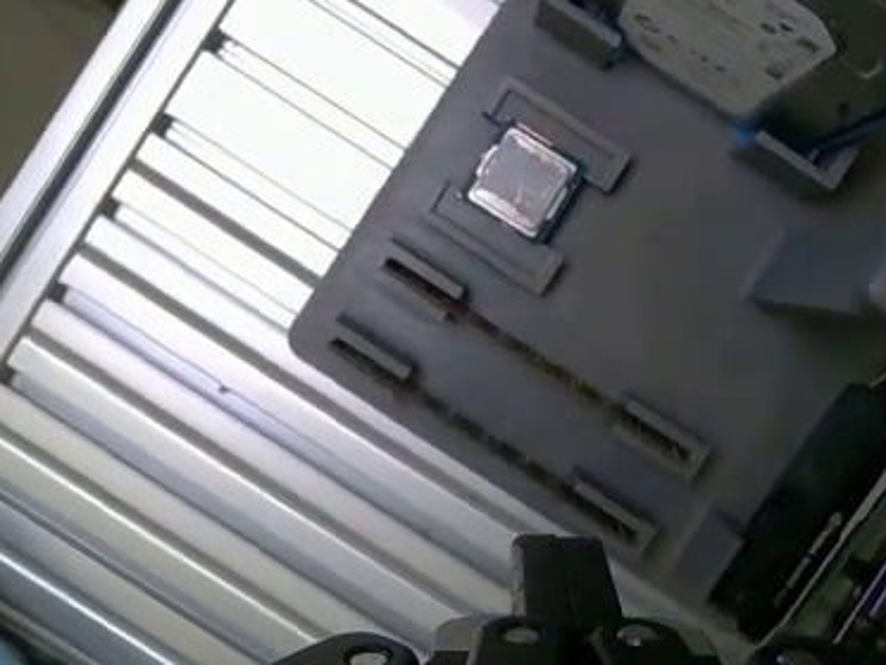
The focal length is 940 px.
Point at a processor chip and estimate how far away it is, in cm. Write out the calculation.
Position in the image: (522, 182)
Opposite edges: (484, 157), (563, 206)
Size in the image = √((563 − 484)² + (206 − 157)²) = 93 px
Actual size ≈ 3.5 cm
Depth = focal length × actual size ÷ size in the image = 940 × 3.5 ÷ 93 = 35.4 cm
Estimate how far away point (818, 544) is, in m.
0.301
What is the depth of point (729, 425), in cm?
37.2
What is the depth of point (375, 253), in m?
0.359
